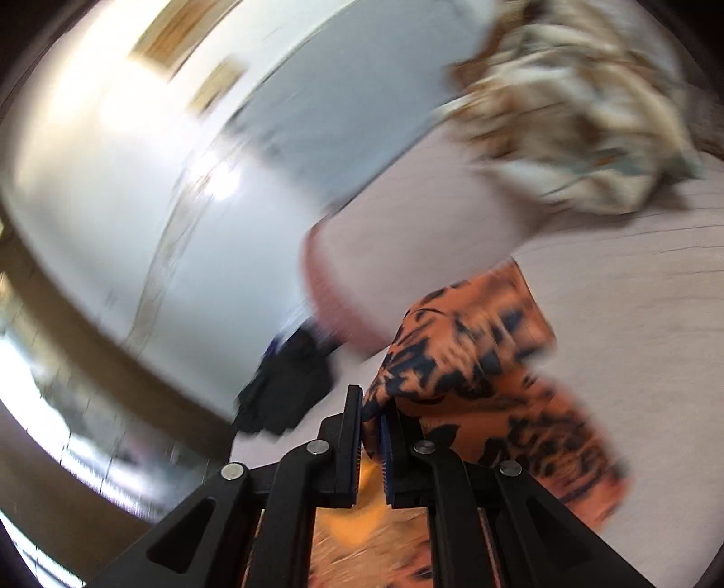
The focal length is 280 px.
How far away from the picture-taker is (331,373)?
22.53 inches

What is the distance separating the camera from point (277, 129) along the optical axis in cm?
43.6

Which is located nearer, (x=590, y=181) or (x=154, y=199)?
(x=590, y=181)

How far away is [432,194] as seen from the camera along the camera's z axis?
1.214 ft

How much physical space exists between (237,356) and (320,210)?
2.157 ft

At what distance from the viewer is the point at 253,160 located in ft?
1.561

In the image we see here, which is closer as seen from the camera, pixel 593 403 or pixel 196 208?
pixel 593 403

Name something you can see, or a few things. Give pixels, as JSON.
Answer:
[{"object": "patterned blanket", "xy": [579, 104]}]

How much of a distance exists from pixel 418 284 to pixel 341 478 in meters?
0.365

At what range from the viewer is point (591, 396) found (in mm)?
188

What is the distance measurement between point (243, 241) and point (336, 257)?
1.209 feet

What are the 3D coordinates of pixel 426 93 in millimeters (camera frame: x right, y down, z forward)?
(103, -400, 369)

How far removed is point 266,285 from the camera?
75.4cm

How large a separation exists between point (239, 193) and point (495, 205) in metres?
0.585

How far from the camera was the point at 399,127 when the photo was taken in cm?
40.8

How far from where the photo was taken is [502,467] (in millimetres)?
63

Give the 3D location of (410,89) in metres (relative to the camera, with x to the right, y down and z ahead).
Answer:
(0.076, -0.408, 0.370)

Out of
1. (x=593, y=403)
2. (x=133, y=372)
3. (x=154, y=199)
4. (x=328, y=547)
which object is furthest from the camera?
(x=133, y=372)
